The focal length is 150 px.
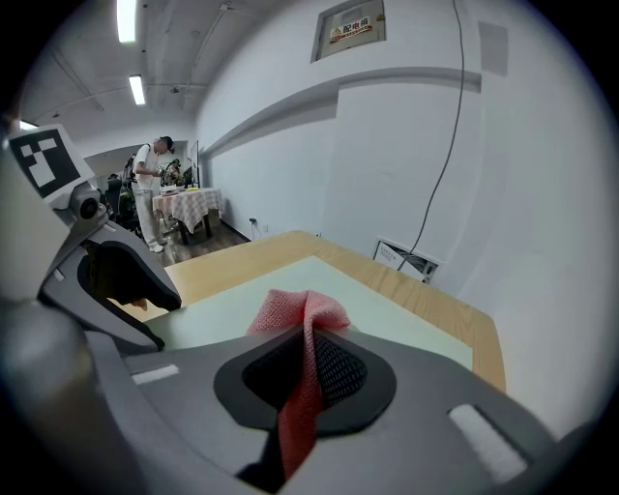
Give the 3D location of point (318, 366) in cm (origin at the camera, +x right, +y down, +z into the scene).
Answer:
(0.6, 8.4, 9.0)

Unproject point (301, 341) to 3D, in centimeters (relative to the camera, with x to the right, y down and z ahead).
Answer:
(-0.6, 6.5, 9.5)

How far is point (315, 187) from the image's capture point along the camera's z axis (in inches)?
37.42

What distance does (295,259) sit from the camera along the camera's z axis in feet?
1.12

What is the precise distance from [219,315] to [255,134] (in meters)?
1.73

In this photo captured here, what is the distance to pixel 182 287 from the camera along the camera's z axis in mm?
216

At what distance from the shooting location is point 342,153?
651 mm

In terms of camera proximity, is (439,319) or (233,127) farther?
(233,127)

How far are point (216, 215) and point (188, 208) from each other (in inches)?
41.58

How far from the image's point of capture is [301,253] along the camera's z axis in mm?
365

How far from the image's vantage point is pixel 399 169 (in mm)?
508

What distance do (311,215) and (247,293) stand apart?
95.6 centimetres

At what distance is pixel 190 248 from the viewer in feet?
5.59

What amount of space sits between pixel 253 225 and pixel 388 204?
1.52 metres

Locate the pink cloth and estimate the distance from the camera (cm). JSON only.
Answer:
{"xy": [289, 312], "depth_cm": 11.2}

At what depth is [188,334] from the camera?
0.10 meters

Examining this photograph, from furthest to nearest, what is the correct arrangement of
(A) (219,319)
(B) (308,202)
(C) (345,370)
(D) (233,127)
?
(D) (233,127)
(B) (308,202)
(A) (219,319)
(C) (345,370)

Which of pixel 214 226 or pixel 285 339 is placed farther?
pixel 214 226
